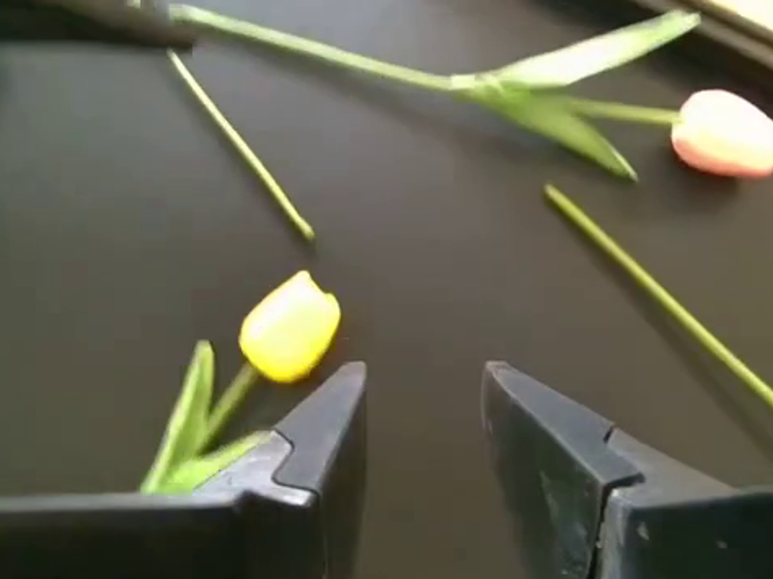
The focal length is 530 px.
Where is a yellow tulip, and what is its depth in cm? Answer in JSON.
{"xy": [289, 325], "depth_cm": 22.5}
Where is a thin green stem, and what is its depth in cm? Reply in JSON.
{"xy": [191, 82], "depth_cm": 30.8}
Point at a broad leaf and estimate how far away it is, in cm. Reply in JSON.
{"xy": [550, 70], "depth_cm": 24.9}
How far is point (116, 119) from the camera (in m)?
0.309
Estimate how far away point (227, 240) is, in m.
0.277
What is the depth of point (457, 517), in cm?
22.4
